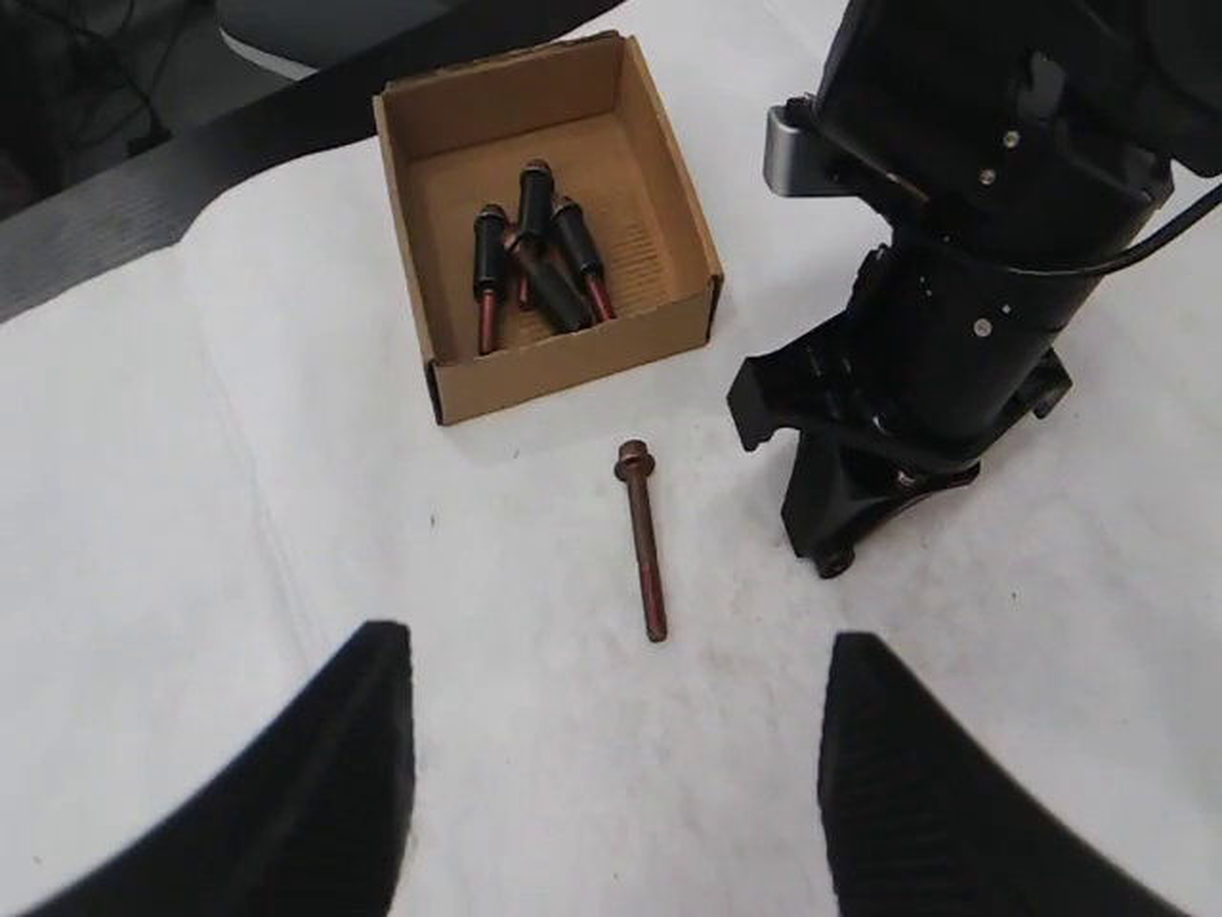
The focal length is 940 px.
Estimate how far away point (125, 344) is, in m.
0.429
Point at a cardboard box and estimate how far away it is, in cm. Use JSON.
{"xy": [682, 216], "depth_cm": 42.5}
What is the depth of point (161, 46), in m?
1.594
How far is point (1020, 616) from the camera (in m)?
0.365
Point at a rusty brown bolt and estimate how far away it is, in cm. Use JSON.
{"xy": [642, 539], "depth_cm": 37.6}
